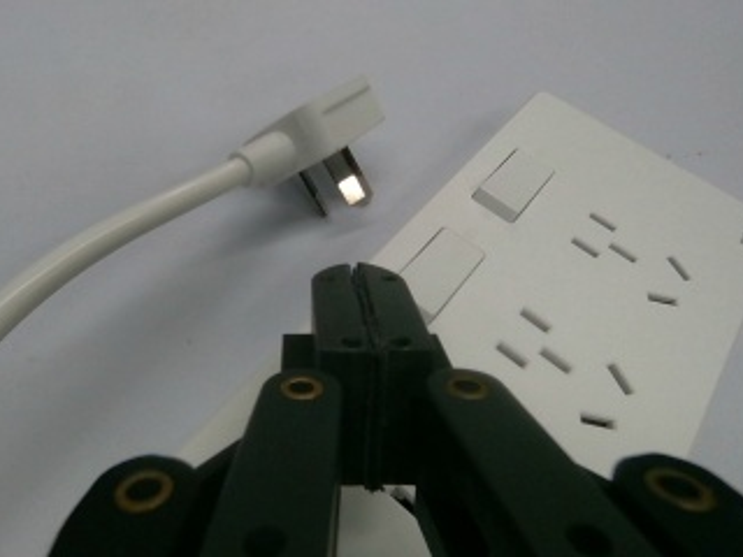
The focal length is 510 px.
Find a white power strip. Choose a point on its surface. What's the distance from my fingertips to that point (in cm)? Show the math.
Where the fingertips would meet: at (345, 312), depth: about 11.4 cm
White power strip: at (576, 258), depth: about 13.8 cm
Ahead = object depth - fingertip depth = 13.8 - 11.4 = 2.4 cm
Right of the fingertips: about 6.6 cm
Down from the fingertips: about -1.3 cm
Distance = sqrt(ahead^2 + right^2 + down^2) = sqrt(2.4^2 + 6.6^2 + (-1.3)^2) = 7.1 cm
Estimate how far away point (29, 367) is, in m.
0.135
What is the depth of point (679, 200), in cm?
15.4
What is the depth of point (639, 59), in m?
0.233
